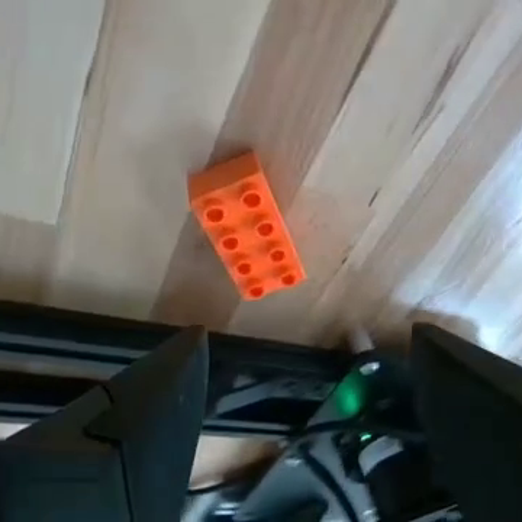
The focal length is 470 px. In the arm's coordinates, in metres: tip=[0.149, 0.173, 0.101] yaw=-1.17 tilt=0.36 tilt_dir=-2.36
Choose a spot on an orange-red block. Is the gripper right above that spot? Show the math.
Orange-red block: at (234, 203)
Going straight down, the gripper lands at: (258, 130)
Gap right in the image ≈ -0.013 m
Gap up in the image ≈ -0.023 m
Image right, in the arm's axes = (cos(yaw), sin(yaw)) = (cos(-1.17), sin(-1.17)) = (0.390, -0.921)
Image up, in the arm's axes = (-sin(yaw), cos(yaw)) = (0.921, 0.390)
Move = gap right × image right + gap up × image up = -0.013 × (0.390, -0.921) + (-0.023) × (0.921, 0.390) = (-0.026, 0.003) m
Target = tip + move = (0.149, 0.173) + (-0.026, 0.003) = (0.123, 0.176) m
Length of the move = √((-0.026)² + 0.003²) = 0.026 m
Lined up (within 0.02 m)? 0.026 ≥ 0.02, so no
